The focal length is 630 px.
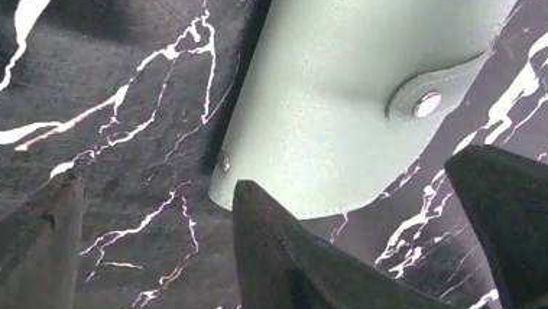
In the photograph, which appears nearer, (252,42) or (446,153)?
(252,42)

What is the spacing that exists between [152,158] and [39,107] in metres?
0.045

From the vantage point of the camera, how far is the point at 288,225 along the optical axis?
0.112 metres

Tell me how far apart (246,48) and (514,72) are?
122 mm

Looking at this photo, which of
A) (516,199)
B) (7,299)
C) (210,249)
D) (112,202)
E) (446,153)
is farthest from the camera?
(446,153)

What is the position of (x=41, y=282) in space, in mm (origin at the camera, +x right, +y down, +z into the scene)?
(-35, 20, 92)

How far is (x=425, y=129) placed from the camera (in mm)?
216

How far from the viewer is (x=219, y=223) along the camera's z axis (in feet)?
0.783

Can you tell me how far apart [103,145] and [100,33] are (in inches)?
1.58

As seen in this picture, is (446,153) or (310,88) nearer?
(310,88)

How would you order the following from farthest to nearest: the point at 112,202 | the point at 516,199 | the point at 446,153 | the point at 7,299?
the point at 446,153, the point at 112,202, the point at 516,199, the point at 7,299

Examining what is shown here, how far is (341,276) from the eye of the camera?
9.0 cm

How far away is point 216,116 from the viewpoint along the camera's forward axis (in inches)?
7.76

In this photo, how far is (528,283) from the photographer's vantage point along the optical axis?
0.173 meters

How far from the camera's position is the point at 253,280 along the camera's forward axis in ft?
0.363

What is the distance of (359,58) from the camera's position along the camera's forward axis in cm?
17.6

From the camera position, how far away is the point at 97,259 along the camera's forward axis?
22.1 centimetres

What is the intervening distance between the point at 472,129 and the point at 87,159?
160mm

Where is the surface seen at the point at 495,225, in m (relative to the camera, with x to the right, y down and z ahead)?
(0.057, 0.018, 0.178)

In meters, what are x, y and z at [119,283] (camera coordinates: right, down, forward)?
(-0.060, 0.050, 0.238)

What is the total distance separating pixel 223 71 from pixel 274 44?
1.9 centimetres

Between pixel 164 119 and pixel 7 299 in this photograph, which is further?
pixel 164 119
